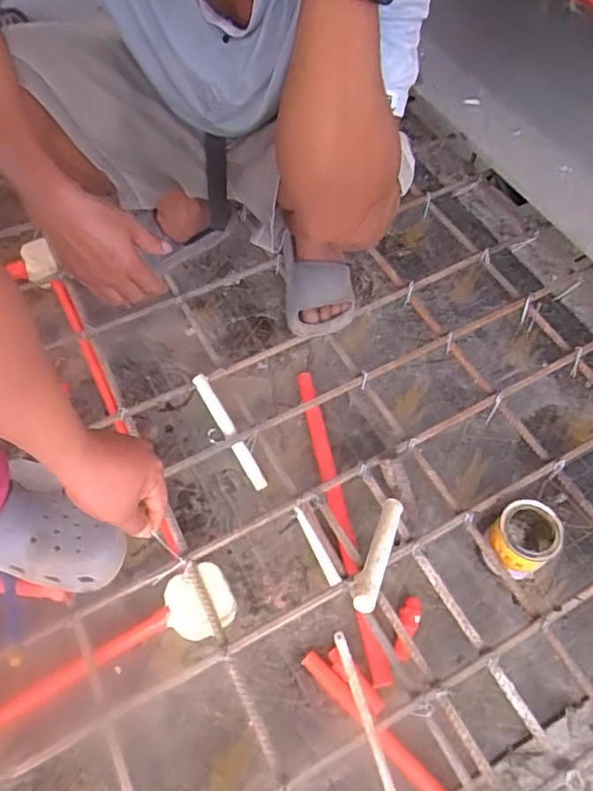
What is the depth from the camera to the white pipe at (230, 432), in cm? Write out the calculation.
Edges: (196, 375), (263, 489)
Real span across the view ≈ 20.7 cm
Span in the image = sqrt((263 - 196)^2 + (489 - 375)^2) = 132 px
Focal length ≈ 580 px
Depth = focal length * real span / span in the image = 580 * 20.7 / 132 = 91.0 cm
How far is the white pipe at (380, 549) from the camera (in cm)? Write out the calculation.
Edges: (392, 498), (359, 612)
Real span across the view ≈ 15.1 cm
Span in the image = sqrt((392 - 359)^2 + (612 - 498)^2) = 119 px
Depth = focal length * real span / span in the image = 580 * 15.1 / 119 = 73.6 cm
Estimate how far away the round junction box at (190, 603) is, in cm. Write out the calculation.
Edges: (200, 562), (200, 641)
Real span across the view ≈ 10.8 cm
Span in the image = 641 - 562 = 79 px
Depth = focal length * real span / span in the image = 580 * 10.8 / 79 = 79.3 cm
